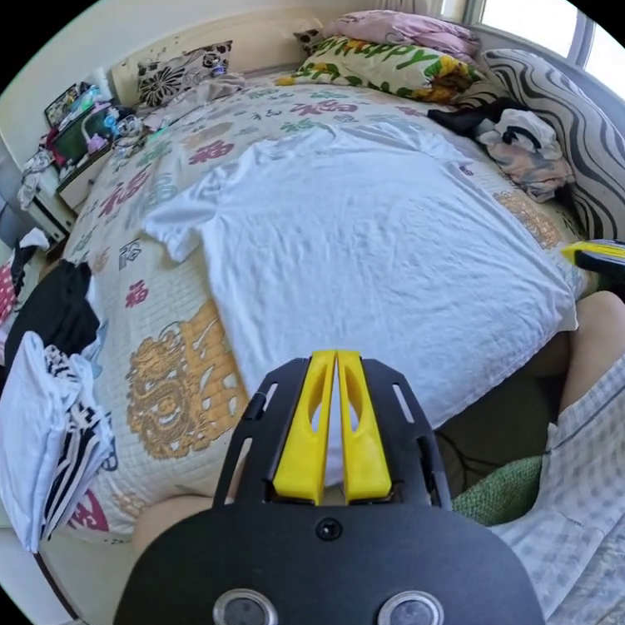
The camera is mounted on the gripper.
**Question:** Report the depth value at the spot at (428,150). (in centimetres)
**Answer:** 54.0 cm

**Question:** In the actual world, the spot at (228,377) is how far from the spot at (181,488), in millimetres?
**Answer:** 194 mm

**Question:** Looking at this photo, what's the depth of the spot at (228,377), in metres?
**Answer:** 0.305 m

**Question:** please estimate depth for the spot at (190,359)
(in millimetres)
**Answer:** 324 mm

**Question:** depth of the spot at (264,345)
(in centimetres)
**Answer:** 32.1 cm

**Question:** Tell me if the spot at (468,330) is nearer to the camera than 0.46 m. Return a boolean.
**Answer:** True

